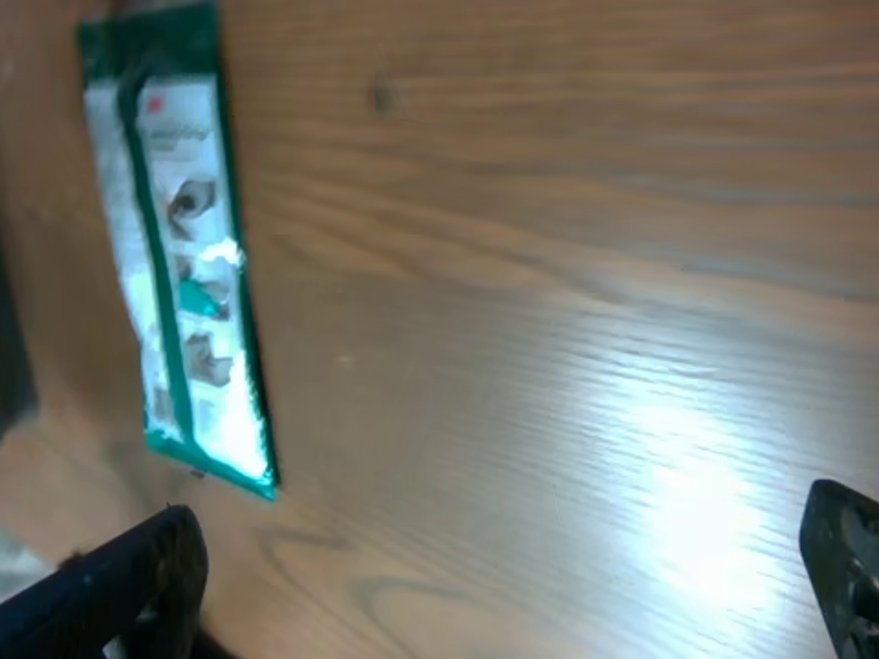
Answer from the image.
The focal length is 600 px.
**Which way, and how far, should the hand shift sideways to be centered on the package seen at x=156, y=103?
A: left 19 cm B: right 19 cm**
A

